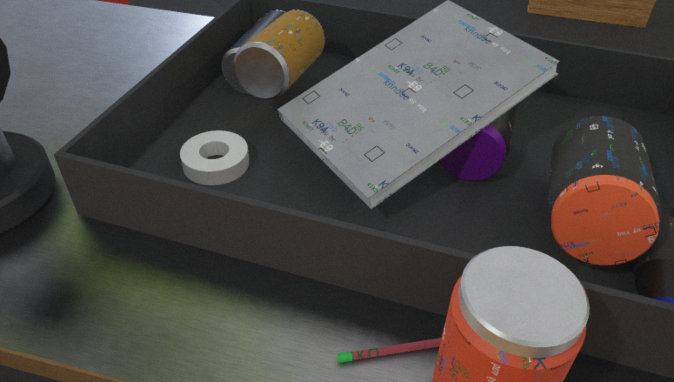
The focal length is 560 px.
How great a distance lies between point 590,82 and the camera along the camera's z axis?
71.2 centimetres

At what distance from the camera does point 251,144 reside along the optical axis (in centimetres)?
64.8

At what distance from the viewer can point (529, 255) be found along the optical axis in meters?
0.366

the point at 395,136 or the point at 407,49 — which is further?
the point at 407,49

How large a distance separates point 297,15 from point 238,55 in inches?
4.17

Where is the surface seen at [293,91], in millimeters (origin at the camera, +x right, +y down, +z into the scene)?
(-56, -129, 733)

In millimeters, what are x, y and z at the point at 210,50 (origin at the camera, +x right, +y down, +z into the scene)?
(-162, -180, 727)

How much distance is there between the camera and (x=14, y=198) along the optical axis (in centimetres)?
53.4

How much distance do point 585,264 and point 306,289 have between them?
0.259 meters

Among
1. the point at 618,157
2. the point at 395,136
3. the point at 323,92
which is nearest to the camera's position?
the point at 618,157

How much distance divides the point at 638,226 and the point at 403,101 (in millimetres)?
245

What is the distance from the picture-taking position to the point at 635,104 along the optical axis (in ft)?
2.334

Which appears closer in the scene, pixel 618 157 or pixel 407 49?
pixel 618 157

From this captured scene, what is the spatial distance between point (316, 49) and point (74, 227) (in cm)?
32.9

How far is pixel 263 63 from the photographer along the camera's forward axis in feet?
1.965

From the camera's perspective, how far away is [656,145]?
2.154 feet

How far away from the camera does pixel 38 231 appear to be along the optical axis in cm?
54.7

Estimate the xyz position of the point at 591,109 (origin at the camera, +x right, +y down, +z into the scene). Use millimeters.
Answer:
(324, -104, 713)

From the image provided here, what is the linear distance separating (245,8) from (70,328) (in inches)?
19.67

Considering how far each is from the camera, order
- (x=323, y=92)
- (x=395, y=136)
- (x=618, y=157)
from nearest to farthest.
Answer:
(x=618, y=157)
(x=395, y=136)
(x=323, y=92)

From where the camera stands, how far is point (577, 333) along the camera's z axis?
0.323 metres

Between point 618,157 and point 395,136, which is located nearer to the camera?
point 618,157

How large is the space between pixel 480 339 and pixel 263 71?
1.252ft
